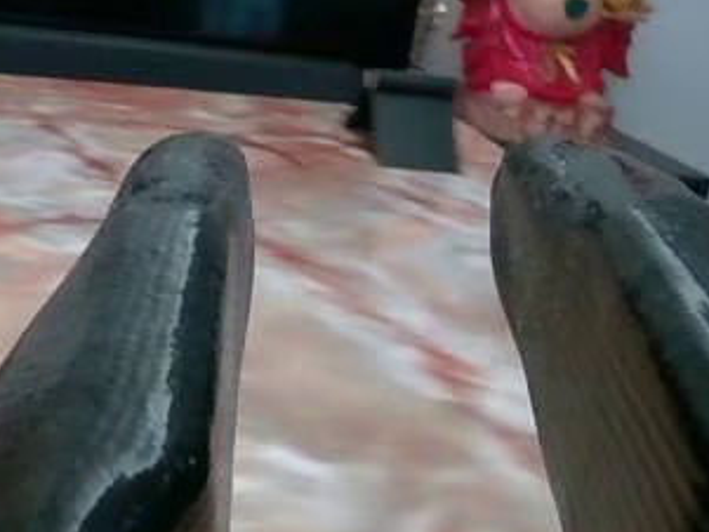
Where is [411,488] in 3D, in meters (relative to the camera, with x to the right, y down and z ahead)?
(0.019, 0.078, 0.342)

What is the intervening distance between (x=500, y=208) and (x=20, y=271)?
39.1cm

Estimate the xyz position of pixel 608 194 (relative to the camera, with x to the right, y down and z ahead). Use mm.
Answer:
(21, -6, 83)

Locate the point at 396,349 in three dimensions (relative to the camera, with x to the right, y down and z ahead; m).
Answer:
(0.018, 0.037, 0.440)

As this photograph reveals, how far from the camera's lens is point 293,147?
2.482ft

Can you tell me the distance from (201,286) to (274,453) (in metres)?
0.287

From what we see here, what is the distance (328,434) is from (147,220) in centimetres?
29.7

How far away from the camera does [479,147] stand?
85.5 centimetres

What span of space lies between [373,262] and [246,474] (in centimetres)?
22.6

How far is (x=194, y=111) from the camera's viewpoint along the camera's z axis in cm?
81.1

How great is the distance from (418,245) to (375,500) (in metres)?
0.264

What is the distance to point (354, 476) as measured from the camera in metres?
0.342

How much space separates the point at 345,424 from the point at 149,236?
308 millimetres

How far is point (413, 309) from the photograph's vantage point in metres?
0.485

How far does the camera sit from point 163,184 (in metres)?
0.081

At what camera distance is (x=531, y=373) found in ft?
0.318

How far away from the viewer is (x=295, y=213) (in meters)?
0.599

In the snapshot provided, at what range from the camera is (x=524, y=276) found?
0.312 feet
